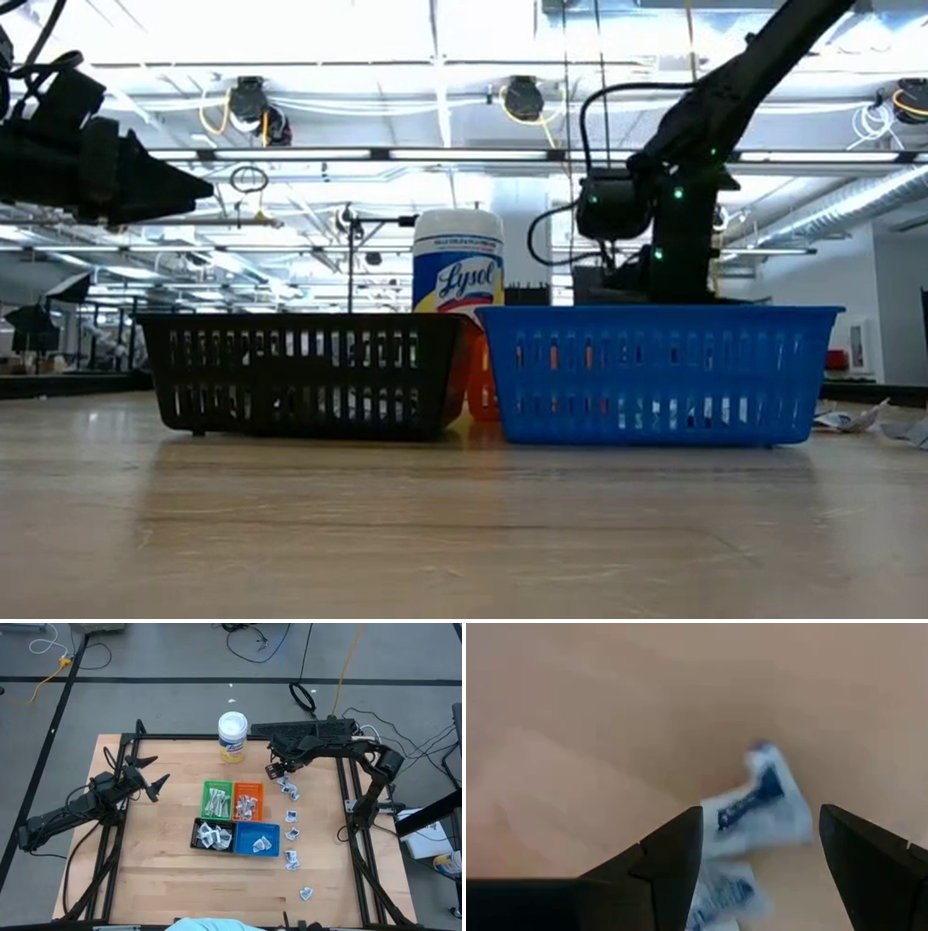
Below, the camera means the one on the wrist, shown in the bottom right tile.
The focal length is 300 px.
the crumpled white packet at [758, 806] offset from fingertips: left: 0.0 cm, up: 0.0 cm, forward: 0.7 cm
